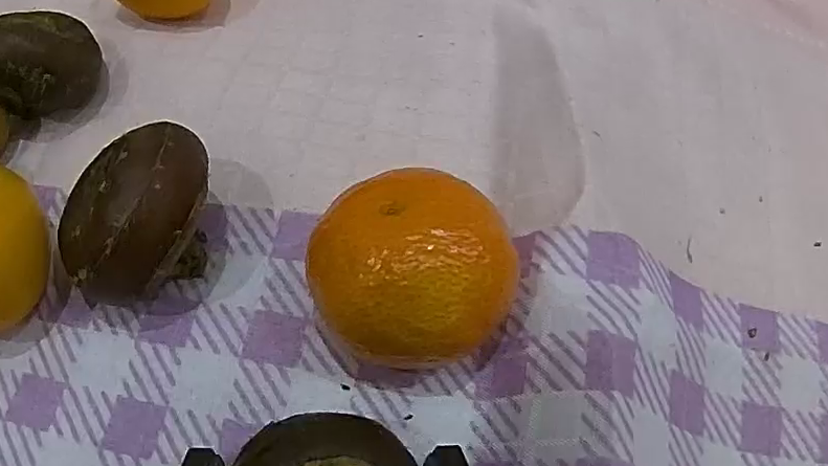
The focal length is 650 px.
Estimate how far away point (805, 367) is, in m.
0.128
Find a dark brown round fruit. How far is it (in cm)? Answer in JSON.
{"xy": [134, 208], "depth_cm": 12.5}
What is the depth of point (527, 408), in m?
0.123
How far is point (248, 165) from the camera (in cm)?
16.4
